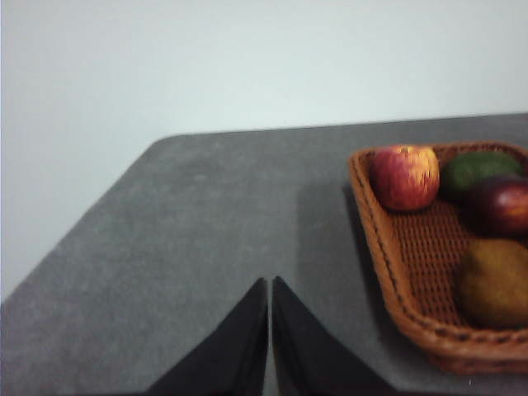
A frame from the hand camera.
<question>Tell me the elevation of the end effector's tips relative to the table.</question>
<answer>15.0cm</answer>
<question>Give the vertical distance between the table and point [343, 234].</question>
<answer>0.0cm</answer>
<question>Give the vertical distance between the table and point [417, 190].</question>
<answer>4.8cm</answer>
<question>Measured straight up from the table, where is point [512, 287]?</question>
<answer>5.2cm</answer>
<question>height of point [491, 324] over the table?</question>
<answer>2.4cm</answer>
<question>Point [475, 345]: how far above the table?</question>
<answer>5.9cm</answer>
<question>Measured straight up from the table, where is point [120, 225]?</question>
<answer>0.0cm</answer>
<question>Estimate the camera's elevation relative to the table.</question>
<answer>23.5cm</answer>
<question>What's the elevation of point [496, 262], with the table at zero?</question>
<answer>5.6cm</answer>
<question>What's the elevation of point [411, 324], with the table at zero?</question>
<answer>6.1cm</answer>
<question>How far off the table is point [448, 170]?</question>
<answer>5.1cm</answer>
